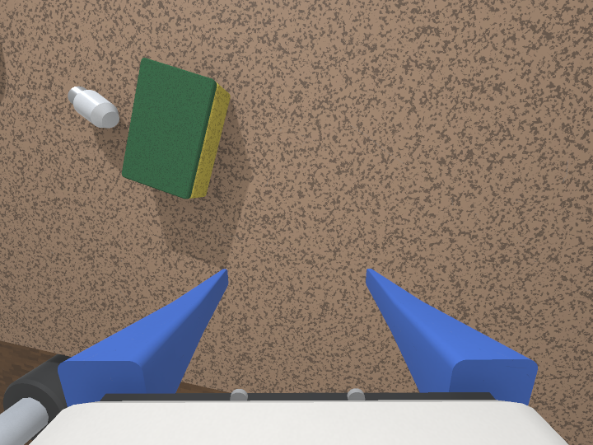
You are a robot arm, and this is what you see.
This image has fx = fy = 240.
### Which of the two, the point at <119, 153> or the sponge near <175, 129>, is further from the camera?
The point at <119, 153>.

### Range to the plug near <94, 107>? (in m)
0.21 m.

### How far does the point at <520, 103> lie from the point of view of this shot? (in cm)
19 cm.

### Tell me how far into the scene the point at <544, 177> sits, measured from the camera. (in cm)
20 cm.

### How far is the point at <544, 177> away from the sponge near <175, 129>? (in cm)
31 cm.

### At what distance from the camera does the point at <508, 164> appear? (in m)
0.20 m.

